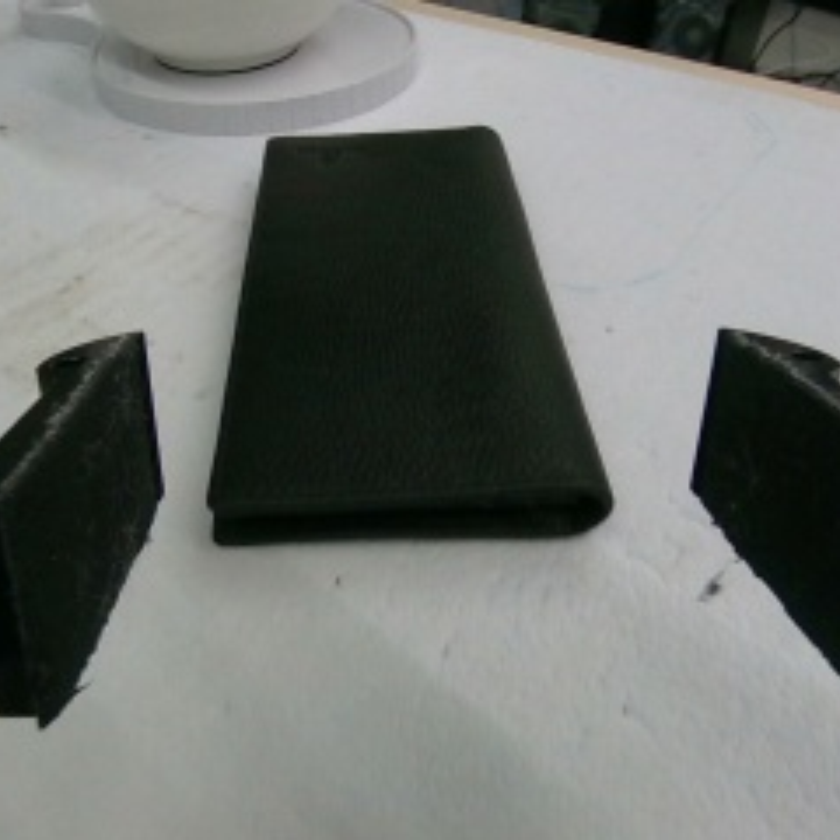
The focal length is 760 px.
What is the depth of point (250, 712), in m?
0.153
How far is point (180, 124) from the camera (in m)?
0.342
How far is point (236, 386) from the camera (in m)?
0.201
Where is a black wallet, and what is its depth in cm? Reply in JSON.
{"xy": [407, 425], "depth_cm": 18.7}
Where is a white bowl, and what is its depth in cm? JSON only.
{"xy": [211, 36], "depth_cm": 33.6}
